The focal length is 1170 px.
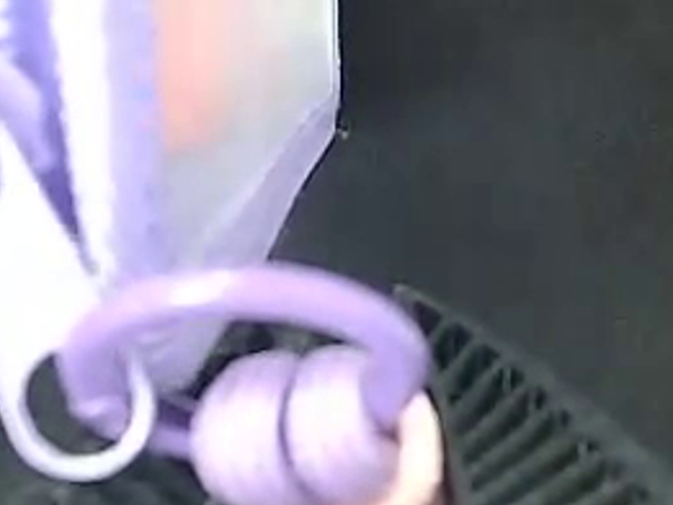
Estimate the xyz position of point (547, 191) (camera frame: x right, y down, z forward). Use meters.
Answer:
(0.053, -0.015, 0.290)

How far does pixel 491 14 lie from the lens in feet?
0.926

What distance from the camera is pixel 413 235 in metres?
0.287

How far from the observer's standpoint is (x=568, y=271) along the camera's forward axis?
0.293m

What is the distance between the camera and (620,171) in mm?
292

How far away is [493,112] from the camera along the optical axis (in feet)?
0.936

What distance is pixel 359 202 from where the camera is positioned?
0.284 m

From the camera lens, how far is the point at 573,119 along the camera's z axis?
288mm

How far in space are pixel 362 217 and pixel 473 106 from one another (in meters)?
0.039

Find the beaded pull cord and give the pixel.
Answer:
(287,377)

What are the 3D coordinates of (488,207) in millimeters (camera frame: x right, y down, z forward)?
(38, -11, 288)

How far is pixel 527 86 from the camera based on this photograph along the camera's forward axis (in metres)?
0.286
